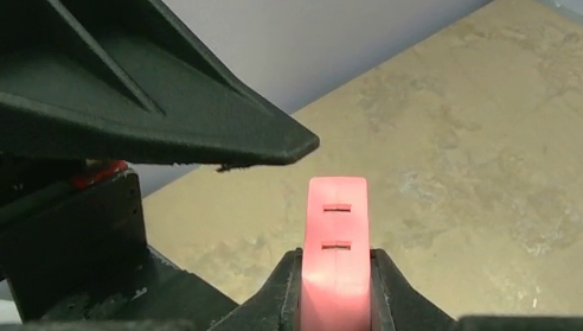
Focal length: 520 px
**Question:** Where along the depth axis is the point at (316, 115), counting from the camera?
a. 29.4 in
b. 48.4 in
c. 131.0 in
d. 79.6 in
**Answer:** a

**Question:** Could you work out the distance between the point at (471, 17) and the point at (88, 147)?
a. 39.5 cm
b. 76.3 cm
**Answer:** b

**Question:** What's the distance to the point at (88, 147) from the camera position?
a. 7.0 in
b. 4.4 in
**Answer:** b

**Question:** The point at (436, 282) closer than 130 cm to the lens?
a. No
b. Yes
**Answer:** b

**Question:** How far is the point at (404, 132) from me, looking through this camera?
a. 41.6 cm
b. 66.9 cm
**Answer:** b

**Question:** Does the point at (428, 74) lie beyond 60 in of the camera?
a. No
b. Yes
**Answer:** a

